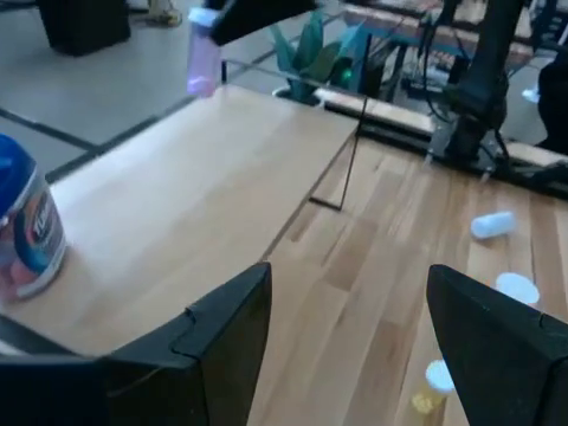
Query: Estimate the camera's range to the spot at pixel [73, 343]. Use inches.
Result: Close to 9.4 in.
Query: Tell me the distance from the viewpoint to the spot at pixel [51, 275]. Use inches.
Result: Around 10.6 in.
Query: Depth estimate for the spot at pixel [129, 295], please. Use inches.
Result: I'd estimate 10.6 in.
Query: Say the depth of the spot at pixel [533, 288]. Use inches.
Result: It's about 15.7 in away.
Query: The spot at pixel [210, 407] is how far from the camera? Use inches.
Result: 2.4 in, roughly.
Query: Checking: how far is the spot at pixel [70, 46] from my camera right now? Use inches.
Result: Close to 117.3 in.
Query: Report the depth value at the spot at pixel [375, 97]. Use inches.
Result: Close to 96.7 in.
